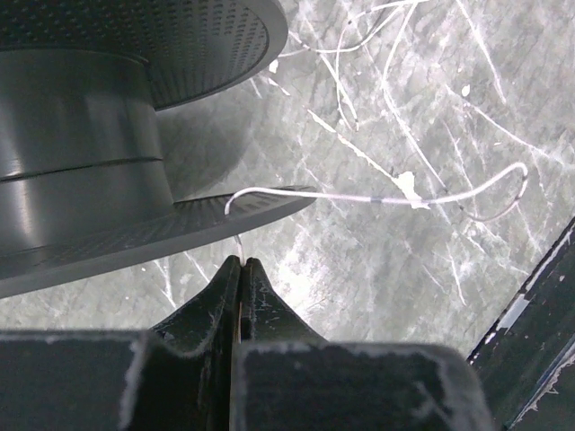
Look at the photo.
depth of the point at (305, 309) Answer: I'd estimate 0.285 m.
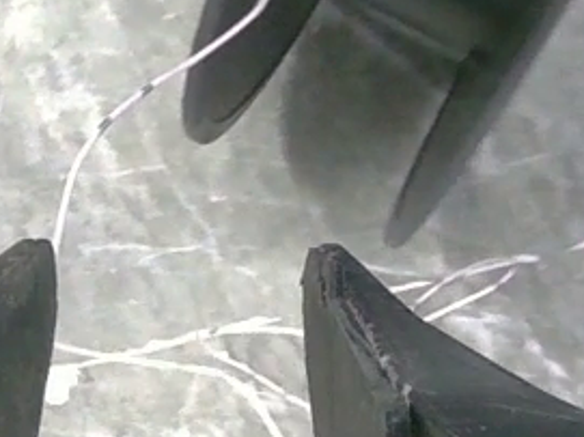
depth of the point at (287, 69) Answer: I'd estimate 0.365 m.
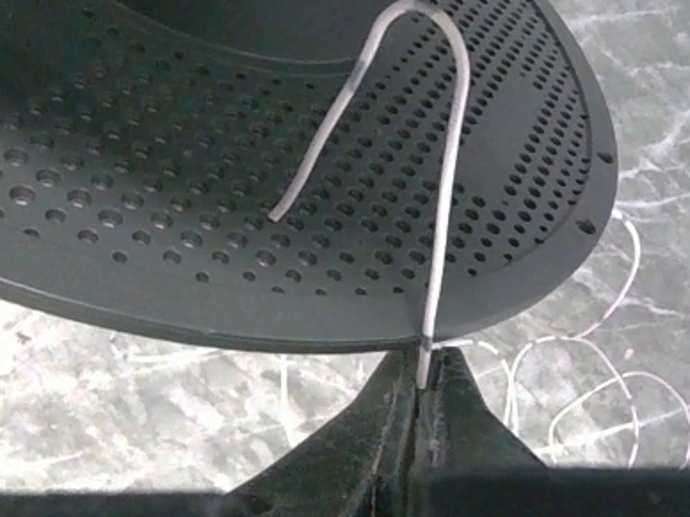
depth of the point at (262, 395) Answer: I'd estimate 0.333 m.
